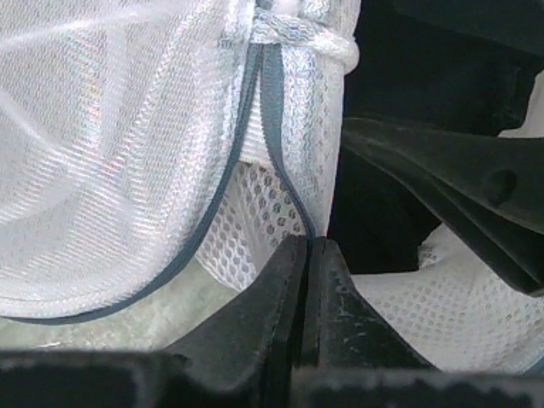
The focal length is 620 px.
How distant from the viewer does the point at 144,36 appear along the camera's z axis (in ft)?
0.502

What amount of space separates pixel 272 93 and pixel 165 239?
0.049 m

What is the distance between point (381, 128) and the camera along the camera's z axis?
0.162m

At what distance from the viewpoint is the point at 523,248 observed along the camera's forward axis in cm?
15.0

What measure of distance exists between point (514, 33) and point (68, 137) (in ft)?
0.429

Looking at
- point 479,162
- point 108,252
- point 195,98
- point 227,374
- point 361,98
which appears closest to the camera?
point 227,374

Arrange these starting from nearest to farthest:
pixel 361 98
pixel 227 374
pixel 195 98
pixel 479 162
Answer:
pixel 227 374 → pixel 479 162 → pixel 195 98 → pixel 361 98

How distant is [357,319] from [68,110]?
10.6 centimetres

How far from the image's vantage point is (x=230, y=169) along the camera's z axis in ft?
0.521

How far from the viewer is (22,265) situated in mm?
189

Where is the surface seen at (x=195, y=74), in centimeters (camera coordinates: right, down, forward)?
(-1.8, -3.1, 15.0)

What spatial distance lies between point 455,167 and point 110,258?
0.320 feet

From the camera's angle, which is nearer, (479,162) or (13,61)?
(479,162)

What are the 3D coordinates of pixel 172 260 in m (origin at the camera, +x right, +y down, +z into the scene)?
(-0.026, 0.015, 0.171)

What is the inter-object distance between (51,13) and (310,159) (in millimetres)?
76

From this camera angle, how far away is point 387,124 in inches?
6.37

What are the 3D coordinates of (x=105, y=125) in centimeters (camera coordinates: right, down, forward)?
(-4.2, -2.0, 16.3)

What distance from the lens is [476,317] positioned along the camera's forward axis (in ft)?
0.611

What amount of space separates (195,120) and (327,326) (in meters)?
0.078

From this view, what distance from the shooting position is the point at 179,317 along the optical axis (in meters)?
0.273

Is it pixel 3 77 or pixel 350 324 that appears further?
pixel 3 77

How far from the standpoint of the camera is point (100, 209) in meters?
0.172

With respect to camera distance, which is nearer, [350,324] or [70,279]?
[350,324]
